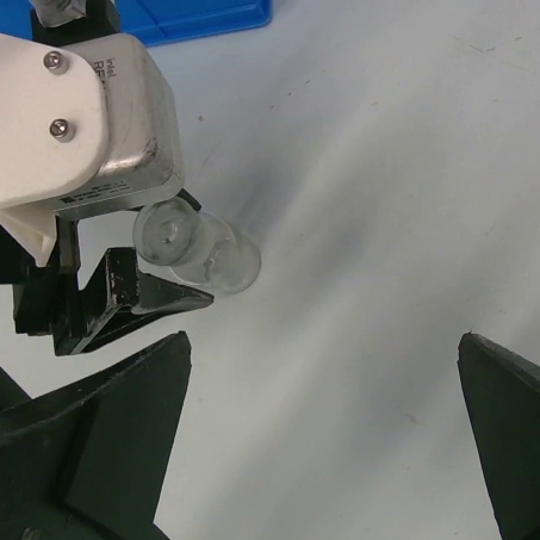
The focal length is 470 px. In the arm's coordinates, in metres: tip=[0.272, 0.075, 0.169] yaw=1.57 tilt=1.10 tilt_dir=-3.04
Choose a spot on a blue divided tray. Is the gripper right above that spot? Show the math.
Blue divided tray: at (153, 20)
Spot straight below the gripper: (374, 362)
Error right in the picture: about -0.156 m
Error up in the picture: about 0.254 m
Picture right, in the arm's axes = (cos(yaw), sin(yaw)) = (cos(1.57), sin(1.57)) = (0.001, 1.000)
Picture up, in the arm's axes = (-sin(yaw), cos(yaw)) = (-1.000, 0.001)
Move = error right * picture right + error up * picture up = -0.156 * (0.001, 1.000) + 0.254 * (-1.000, 0.001) = (-0.254, -0.156) m
Goal = tip + move = (0.272, 0.075) + (-0.254, -0.156) = (0.018, -0.081) m
Length of the move = sqrt((-0.254)^2 + (-0.156)^2) = 0.298 m
Lined up (within 0.02 m)? 0.298 >= 0.02, so no
